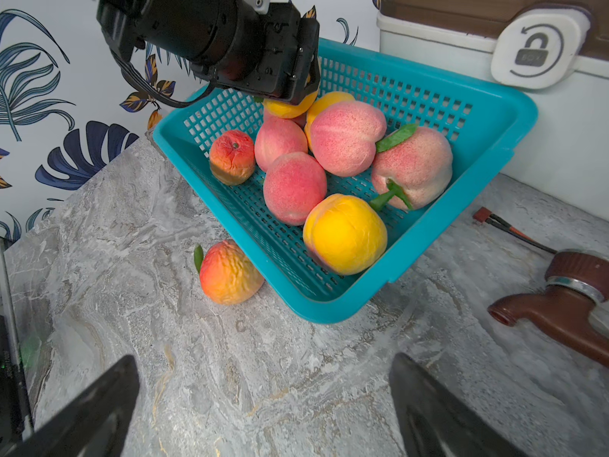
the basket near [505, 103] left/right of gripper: right
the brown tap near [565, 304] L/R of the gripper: right
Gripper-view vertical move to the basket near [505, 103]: up
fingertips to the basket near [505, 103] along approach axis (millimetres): 180
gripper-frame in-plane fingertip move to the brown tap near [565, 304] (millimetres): right: 236 / down: 56
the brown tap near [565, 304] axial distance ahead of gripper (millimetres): 94
